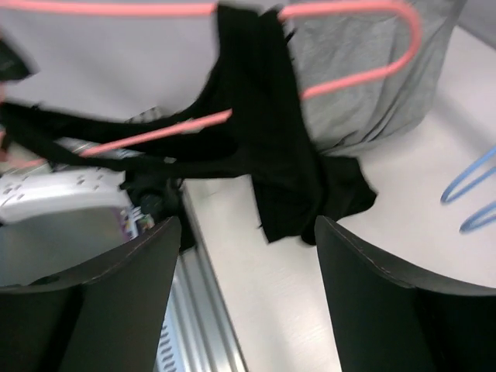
Depth-wise, along the approach, the grey garment located at (349, 120) lies in front of the fingers by 312 mm.
Relative to the gripper, the grey garment located at (349, 120) is on the right.
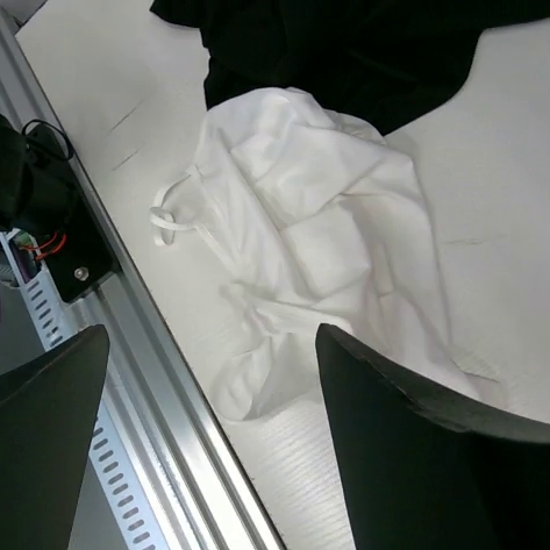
Depth-wise, along the approach, the black garment located at (377, 61) lies in front of the fingers by 263 mm.
Relative to the gripper, the black garment located at (377, 61) is on the right.
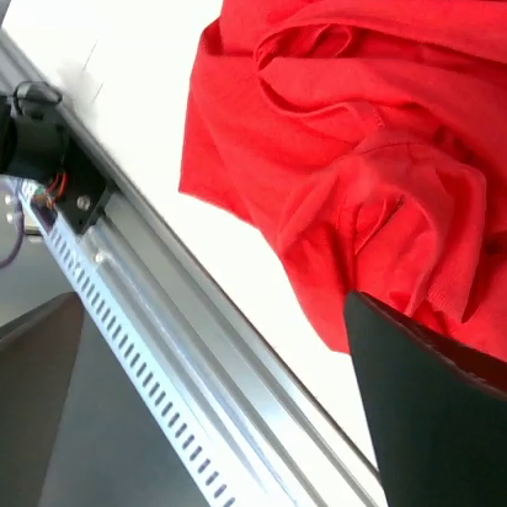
Depth-wise, along the approach, the red cloth located at (399, 108) lies in front of the fingers by 109 mm.
Relative to the gripper, the red cloth located at (399, 108) is on the right.
